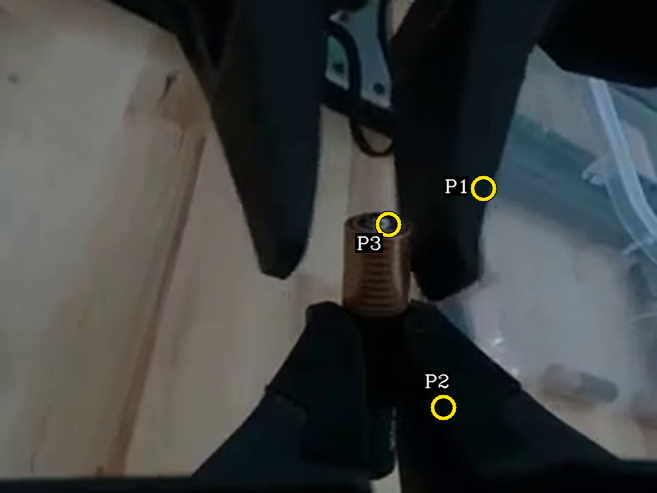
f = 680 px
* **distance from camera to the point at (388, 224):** 10.2cm
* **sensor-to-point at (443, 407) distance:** 7.2cm
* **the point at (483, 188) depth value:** 10.3cm
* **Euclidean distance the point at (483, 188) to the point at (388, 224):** 1.5cm
